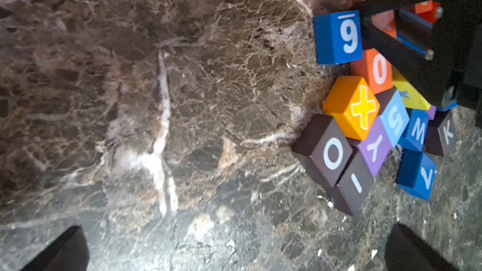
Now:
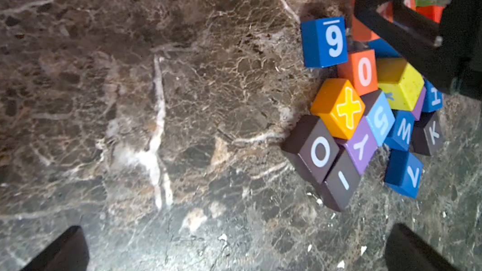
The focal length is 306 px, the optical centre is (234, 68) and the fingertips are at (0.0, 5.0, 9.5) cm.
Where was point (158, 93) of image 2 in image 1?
[163, 92]
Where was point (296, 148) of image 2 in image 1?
[308, 149]
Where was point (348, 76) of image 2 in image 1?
[362, 74]
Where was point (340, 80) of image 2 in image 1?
[354, 78]
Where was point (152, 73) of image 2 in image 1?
[156, 70]
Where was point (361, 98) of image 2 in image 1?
[376, 96]
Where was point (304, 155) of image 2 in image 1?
[316, 156]
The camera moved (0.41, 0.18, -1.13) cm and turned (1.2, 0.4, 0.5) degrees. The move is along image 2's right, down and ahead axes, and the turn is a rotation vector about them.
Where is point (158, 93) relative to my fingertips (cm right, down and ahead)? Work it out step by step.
Same point in image 1: (163, 92)
Lens distortion: small
Without the rotation = (163, 92) rotated by (-1.2, -0.4, -0.5) degrees = (161, 99)
Disparity in y = 99 − 93 = 6 px, too small to triangulate
Depth ≈ 15.2 cm
Right of the camera = (x − centre x) × depth / focal length = (158 − 234) × 15.2 / 306 = -3.8 cm
Down from the camera = (y − centre y) × depth / focal length = (93 − 68) × 15.2 / 306 = 1.2 cm
From the fingertips = (right, down, depth) − fingertips = (-3.8, 1.2, 15.2) − (0.0, 5.0, 9.5) = (-3.8, -3.8, 5.7) cm
Between the fingers? no
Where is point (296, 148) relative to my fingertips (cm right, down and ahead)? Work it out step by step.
Same point in image 1: (308, 149)
Lens distortion: small
Without the rotation = (308, 149) rotated by (-1.2, -0.4, -0.5) degrees = (307, 155)
Disparity in x = 307 − 296 = 11 px
Pixels from centre = 307 − 234 = 73 px
Depth = (focal length × move right − pixels from centre × move ahead) / disparity = (306 × 0.41 − 73 × (-1.13)) / 11 = (125.46 − (-82.49)) / 11 = 207.95 / 11 = 18.9 cm
Right of the camera ≈ 3.8 cm
Down from the camera ≈ 4.6 cm
From the fingertips = (right, down, depth) − fingertips = (3.8, 4.6, 18.9) − (0.0, 5.0, 9.5) = (3.8, -0.4, 9.4) cm
Between the fingers? no
